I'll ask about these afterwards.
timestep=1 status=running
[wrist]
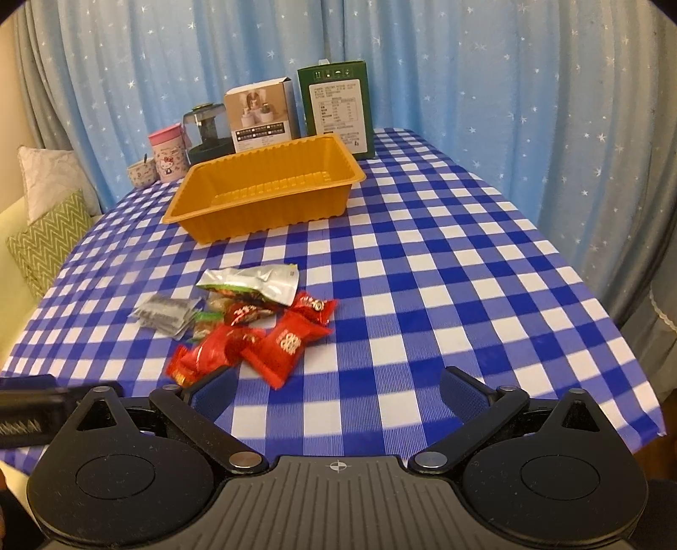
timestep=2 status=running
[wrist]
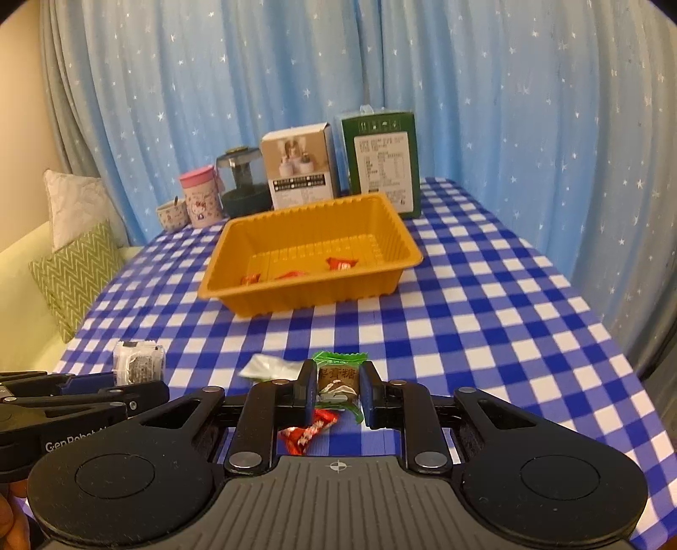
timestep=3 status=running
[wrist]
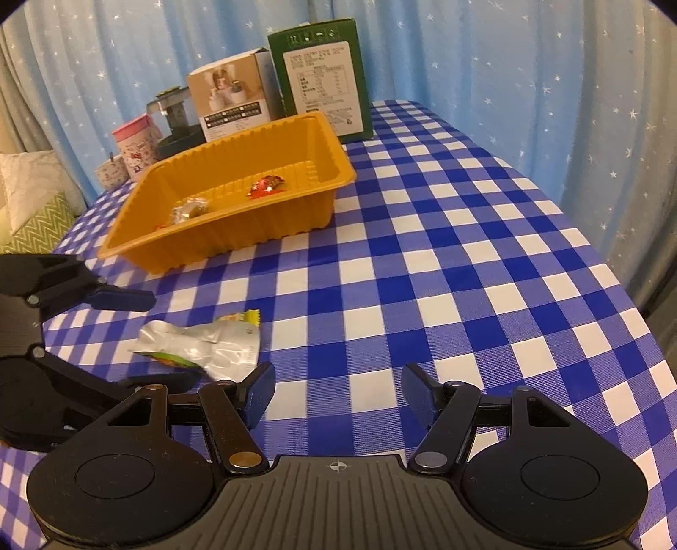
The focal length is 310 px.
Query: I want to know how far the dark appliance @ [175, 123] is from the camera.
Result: 52.3 cm
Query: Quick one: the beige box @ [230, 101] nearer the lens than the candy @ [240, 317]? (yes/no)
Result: No
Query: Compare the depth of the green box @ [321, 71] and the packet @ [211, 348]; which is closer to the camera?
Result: The packet
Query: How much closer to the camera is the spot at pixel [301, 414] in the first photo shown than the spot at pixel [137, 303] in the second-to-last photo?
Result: 25.7 cm
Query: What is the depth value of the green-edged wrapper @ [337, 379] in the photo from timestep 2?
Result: 12.9 cm
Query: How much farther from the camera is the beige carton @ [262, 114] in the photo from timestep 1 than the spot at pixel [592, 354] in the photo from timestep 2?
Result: 32.1 cm
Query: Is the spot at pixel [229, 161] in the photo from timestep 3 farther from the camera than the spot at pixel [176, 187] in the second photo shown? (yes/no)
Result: No
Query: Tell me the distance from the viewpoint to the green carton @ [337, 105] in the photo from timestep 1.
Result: 51.4 cm
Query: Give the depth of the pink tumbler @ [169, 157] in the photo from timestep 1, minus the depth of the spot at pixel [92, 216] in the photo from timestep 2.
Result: -38.9 cm
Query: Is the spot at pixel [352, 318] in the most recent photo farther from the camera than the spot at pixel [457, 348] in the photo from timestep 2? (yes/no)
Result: No
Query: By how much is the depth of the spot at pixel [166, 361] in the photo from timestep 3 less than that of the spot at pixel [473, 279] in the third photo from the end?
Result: 9.3 cm
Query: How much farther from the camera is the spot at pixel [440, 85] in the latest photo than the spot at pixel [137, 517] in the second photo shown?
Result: 58.7 cm
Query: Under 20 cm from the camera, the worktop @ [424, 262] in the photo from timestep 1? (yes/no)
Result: No
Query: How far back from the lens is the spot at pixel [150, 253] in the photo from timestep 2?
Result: 64.2 cm
